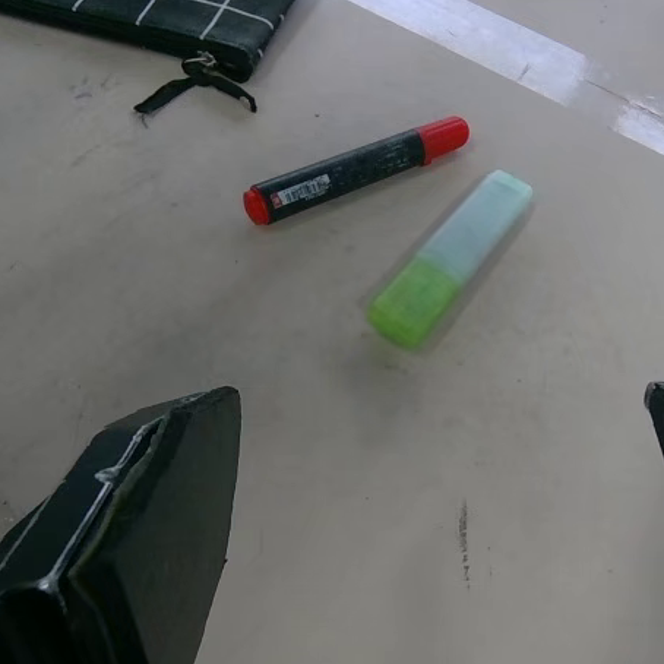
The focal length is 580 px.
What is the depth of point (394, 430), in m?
0.20
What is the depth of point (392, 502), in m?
0.19
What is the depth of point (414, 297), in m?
0.23
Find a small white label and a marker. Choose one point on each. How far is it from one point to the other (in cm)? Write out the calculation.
Small white label: at (312, 189), depth ≈ 24.4 cm
Marker: at (275, 199), depth ≈ 23.8 cm
Gap in the image plane ≈ 1.6 cm
Depth gap = 24.4 - 23.8 = 0.6 cm
Distance = √(gap in the image plane² + depth gap²) = √(1.6² + 0.6²) = 1.7 cm
